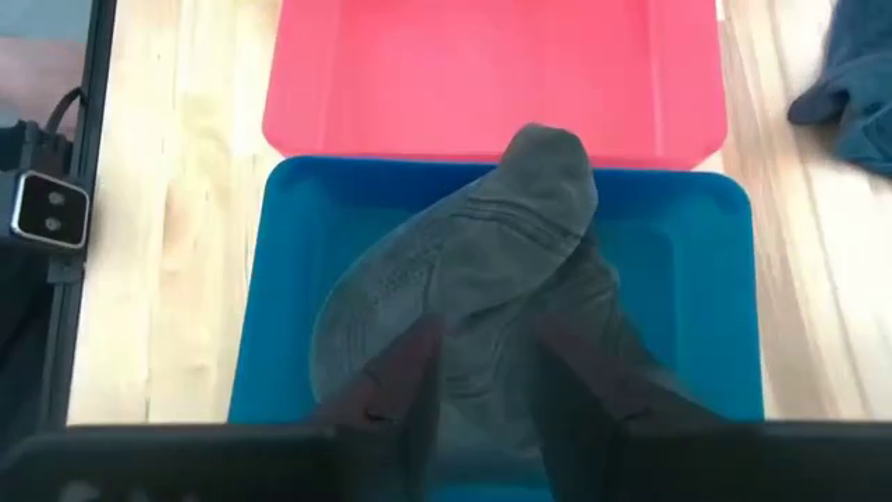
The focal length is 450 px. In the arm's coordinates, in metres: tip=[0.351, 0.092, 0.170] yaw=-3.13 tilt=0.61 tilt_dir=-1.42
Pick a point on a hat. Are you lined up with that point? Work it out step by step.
Hat: pixel (460, 279)
Spot straight below the gripper: (485, 335)
Gap right in the image ≈ -0.007 m
Gap up in the image ≈ 0.016 m
Image right, in the arm's axes = (cos(yaw), sin(yaw)) = (cos(-3.13), sin(-3.13)) = (-1.000, -0.012)
Image up, in the arm's axes = (-sin(yaw), cos(yaw)) = (0.012, -1.000)
Move = gap right · image right + gap up · image up = -0.007 · (-1.000, -0.012) + 0.016 · (0.012, -1.000) = (0.007, -0.016) m
Target = tip + move = (0.351, 0.092) + (0.007, -0.016) = (0.358, 0.076) m
Length of the move = √(0.007² + (-0.016)²) = 0.017 m
Lined up (within 0.02 m)? 0.017 < 0.02, so yes
